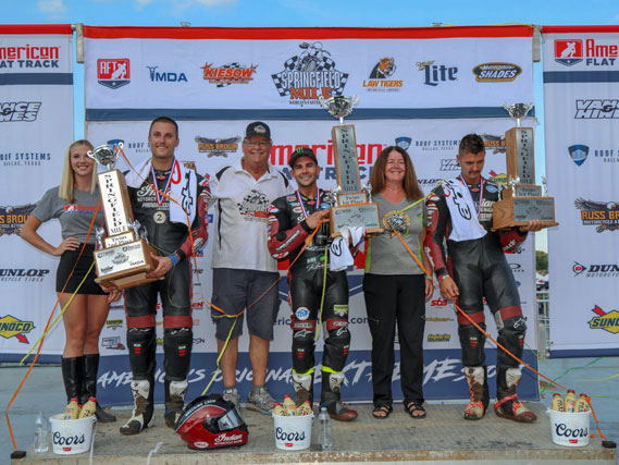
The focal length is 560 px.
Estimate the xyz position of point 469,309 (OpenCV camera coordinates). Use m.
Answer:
(1.09, 0.53, 3.81)

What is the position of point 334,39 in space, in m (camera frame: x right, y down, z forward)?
(0.22, -1.67, 4.87)

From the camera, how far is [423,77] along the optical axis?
4.88 m

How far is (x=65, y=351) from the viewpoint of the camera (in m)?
3.76

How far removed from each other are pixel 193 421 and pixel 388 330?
1395mm

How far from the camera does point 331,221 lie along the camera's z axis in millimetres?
3570

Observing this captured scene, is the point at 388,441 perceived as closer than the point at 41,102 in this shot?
Yes

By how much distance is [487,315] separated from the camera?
483 cm

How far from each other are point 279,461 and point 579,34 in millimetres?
4251

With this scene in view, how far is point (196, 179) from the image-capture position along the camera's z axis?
3915 mm

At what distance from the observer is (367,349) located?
479 centimetres

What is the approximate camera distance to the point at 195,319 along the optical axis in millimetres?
4812

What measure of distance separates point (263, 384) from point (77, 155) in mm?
2094

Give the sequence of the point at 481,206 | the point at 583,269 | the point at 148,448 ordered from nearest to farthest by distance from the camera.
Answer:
the point at 148,448 → the point at 481,206 → the point at 583,269

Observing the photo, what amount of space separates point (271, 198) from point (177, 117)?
4.05ft

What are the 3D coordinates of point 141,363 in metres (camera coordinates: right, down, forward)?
(-1.07, 0.84, 3.63)

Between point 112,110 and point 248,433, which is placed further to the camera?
point 112,110

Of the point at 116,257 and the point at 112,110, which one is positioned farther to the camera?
the point at 112,110

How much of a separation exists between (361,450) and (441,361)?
72.9 inches

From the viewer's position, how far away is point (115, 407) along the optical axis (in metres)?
4.75

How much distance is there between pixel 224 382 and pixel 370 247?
148cm

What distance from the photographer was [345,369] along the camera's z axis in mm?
4807

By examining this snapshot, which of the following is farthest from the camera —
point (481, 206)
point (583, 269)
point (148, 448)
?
point (583, 269)
